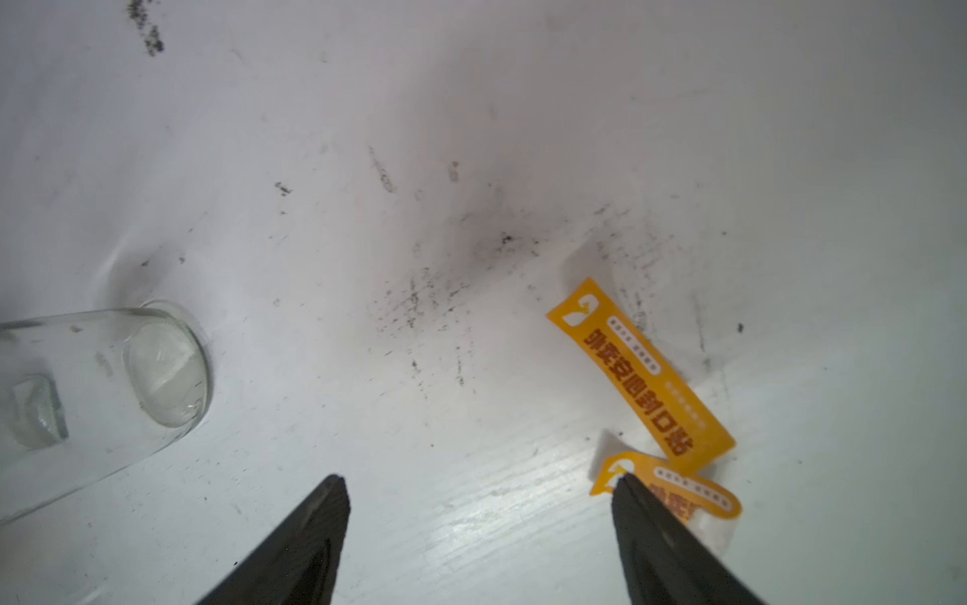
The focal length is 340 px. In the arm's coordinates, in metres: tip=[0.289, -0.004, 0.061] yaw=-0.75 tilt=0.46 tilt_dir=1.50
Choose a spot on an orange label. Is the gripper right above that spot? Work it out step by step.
Orange label: at (693, 439)
Spot straight below the gripper: (520, 412)
Gap right in the picture ≈ 0.061 m
Gap up in the picture ≈ 0.005 m, ignoring height (the point only appears below the landing spot because of the viewpoint)
Picture right, in the arm's axes = (cos(yaw), sin(yaw)) = (cos(-0.75), sin(-0.75)) = (0.732, -0.682)
Picture up, in the arm's axes = (-sin(yaw), cos(yaw)) = (0.682, 0.732)
Move = gap right × picture right + gap up × picture up = 0.061 × (0.732, -0.682) + 0.005 × (0.682, 0.732) = (0.048, -0.038) m
Target = tip + move = (0.289, -0.004) + (0.048, -0.038) = (0.337, -0.042) m
Distance to move = √(0.048² + (-0.038)²) = 0.061 m
Lined up (within 0.02 m)? 0.061 ≥ 0.02, so no
